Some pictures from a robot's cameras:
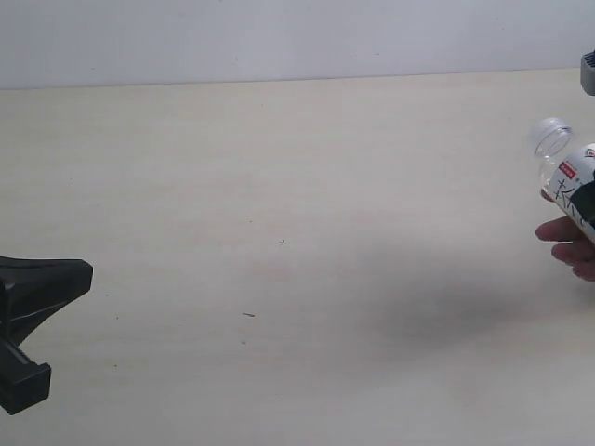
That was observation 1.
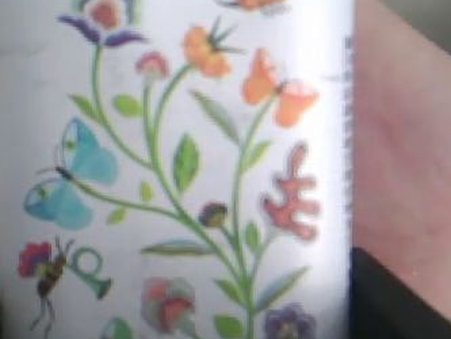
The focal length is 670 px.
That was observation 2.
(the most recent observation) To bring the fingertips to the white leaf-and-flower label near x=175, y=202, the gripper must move 1 mm left, 30 mm up and 20 mm back.
